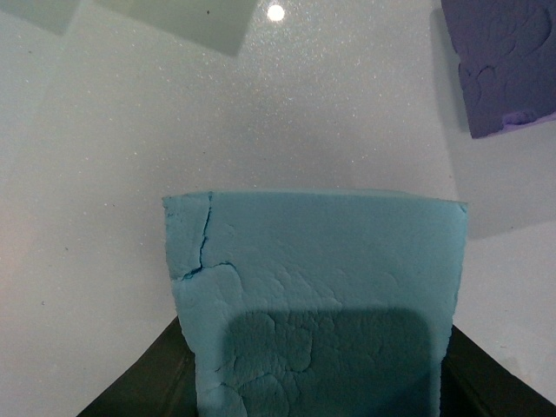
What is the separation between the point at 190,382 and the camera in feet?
0.221

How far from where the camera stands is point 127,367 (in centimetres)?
13.1

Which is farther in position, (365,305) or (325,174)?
(325,174)

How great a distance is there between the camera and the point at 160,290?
0.425 ft

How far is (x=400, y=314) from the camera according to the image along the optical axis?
6.5 centimetres

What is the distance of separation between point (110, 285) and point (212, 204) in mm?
88

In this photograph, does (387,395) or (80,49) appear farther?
(80,49)

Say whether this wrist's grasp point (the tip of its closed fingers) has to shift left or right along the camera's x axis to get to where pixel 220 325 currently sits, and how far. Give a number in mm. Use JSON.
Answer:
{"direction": "left", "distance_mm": 19}

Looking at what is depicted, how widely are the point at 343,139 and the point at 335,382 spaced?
0.087 m

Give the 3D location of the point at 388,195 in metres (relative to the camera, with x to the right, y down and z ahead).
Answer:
(0.020, -0.003, 0.062)

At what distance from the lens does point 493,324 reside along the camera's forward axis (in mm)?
129

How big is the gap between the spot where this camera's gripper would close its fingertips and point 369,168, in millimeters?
54

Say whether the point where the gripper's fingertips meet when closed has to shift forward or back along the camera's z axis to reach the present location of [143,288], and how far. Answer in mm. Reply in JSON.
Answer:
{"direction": "forward", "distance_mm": 29}

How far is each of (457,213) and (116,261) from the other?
11.6 centimetres

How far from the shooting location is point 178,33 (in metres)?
0.124

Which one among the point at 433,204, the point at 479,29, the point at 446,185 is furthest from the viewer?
the point at 446,185

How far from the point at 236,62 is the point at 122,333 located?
0.110 m

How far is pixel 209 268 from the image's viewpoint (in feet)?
0.210

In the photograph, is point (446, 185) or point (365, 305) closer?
point (365, 305)

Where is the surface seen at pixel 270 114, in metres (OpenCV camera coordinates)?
(-0.003, -0.036, 0.127)

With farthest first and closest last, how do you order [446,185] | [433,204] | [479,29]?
[446,185] > [479,29] > [433,204]

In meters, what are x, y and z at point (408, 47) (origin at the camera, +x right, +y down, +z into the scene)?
(0.047, -0.060, 0.125)

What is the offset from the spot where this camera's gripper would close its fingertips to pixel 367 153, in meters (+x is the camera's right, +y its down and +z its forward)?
(0.025, -0.044, 0.027)

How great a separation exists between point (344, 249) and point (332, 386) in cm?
2.7

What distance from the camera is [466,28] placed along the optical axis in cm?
11.2

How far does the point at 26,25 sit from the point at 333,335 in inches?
5.78

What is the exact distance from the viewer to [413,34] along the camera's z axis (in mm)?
124
